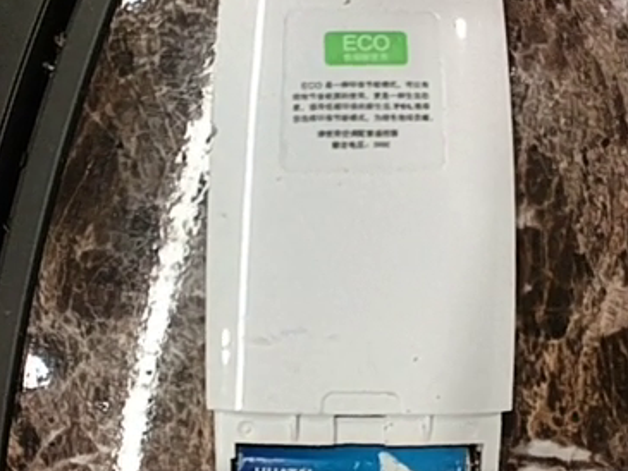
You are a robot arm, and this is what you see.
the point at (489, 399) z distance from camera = 9.7 cm.
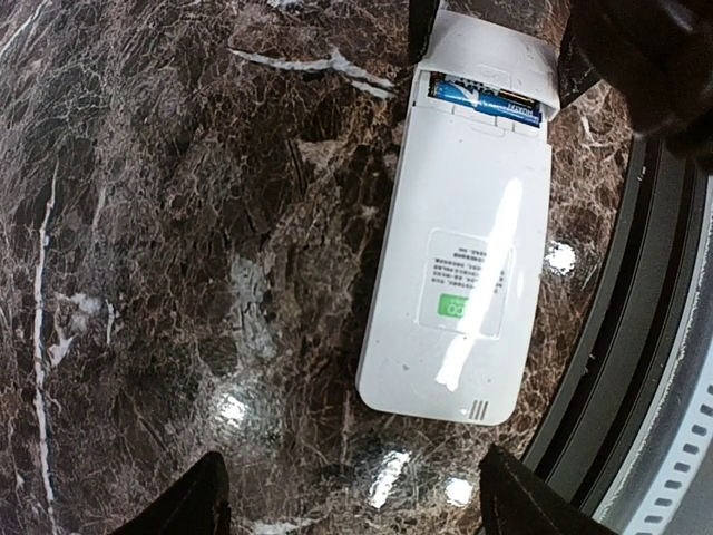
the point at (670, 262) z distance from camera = 13.5 cm.
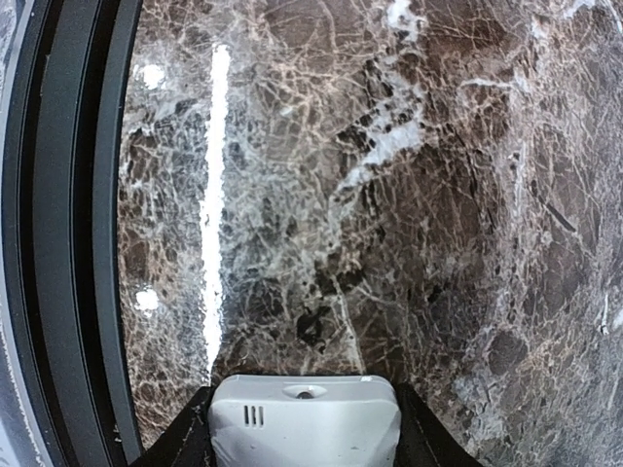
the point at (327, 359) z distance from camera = 9.5 cm.
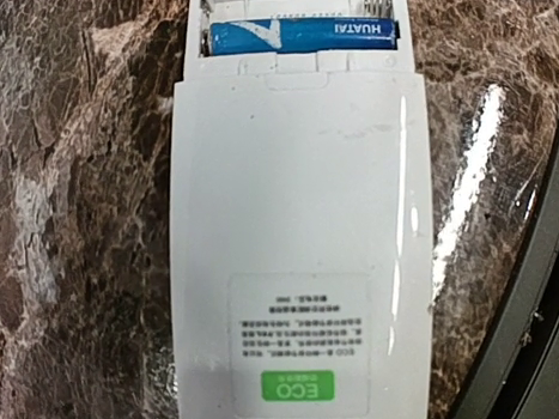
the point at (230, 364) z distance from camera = 7.7 cm.
